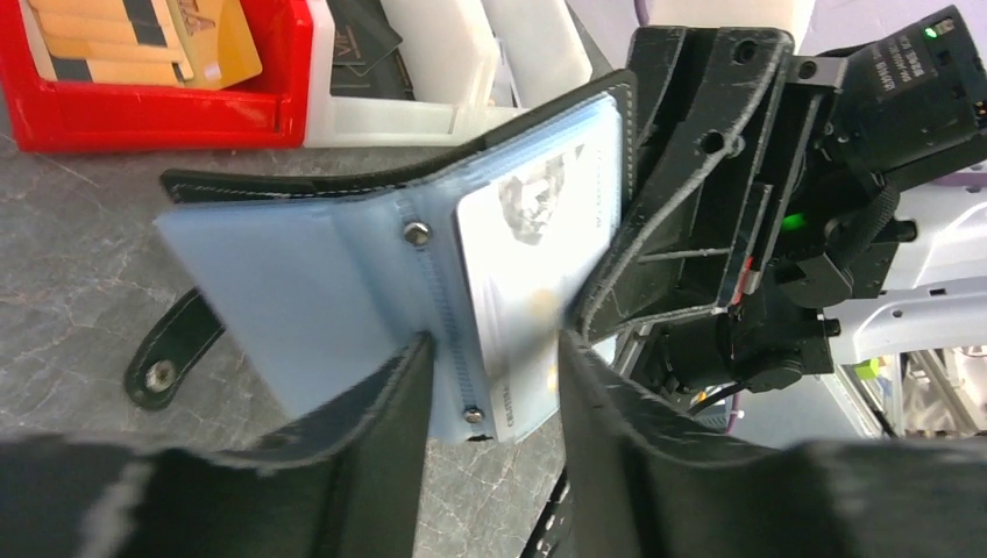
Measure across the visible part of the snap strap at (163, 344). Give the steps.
Actual size: about 2.4 cm
Endpoints: (148, 333), (191, 366)
Apparent size = sqrt((191 - 148)^2 + (366 - 333)^2) = 54 px
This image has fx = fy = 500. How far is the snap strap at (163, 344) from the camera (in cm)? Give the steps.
Depth = focal length * actual size / apparent size = 500 * 2.4 / 54 = 22.2 cm
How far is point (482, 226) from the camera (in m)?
0.11
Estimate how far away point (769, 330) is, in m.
0.38
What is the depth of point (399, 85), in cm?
35.5
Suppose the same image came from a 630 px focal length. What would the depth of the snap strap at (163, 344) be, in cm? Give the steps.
Depth = focal length * actual size / apparent size = 630 * 2.4 / 54 = 28.0 cm
